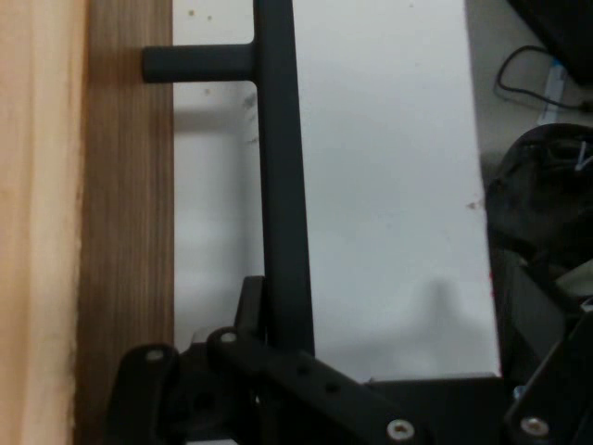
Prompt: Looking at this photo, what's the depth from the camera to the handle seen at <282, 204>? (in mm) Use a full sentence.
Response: The range from the camera to the handle seen at <282, 204> is 166 millimetres.

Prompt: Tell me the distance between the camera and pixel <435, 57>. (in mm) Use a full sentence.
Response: The camera sees pixel <435, 57> at a depth of 275 millimetres.

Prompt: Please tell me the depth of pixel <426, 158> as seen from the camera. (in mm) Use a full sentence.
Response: From the viewpoint of this photo, pixel <426, 158> is 261 millimetres away.

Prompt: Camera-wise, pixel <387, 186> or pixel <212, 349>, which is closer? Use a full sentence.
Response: In the depth comparison of pixel <387, 186> and pixel <212, 349>, the closer one is pixel <212, 349>.

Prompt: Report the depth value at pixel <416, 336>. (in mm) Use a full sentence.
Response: The photo places pixel <416, 336> at a depth of 239 millimetres.

